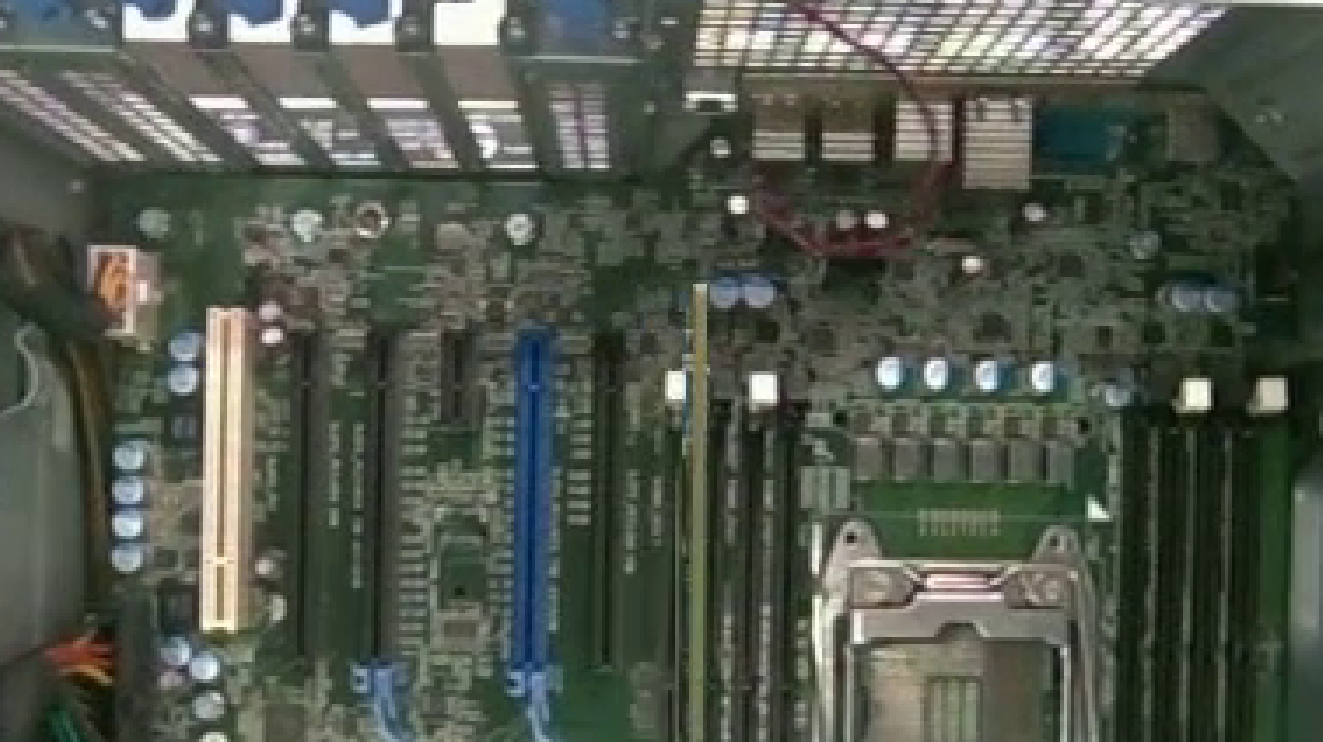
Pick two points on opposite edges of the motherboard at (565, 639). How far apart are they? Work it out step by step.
True size ≈ 30.7 cm
Endpoints: (159, 643), (1279, 632)
Size in the image = √((1279 - 159)² + (643 - 632)²) = 1120 px
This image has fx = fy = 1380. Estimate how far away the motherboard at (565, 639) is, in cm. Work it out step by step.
Depth = focal length · true size / size in the image = 1380 · 30.7 / 1120 = 37.8 cm
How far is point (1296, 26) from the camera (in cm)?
27.8
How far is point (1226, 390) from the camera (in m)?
0.365
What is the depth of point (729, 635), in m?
0.378
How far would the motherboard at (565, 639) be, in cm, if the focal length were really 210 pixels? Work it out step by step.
Depth = focal length · true size / size in the image = 210 · 30.7 / 1120 = 5.8 cm
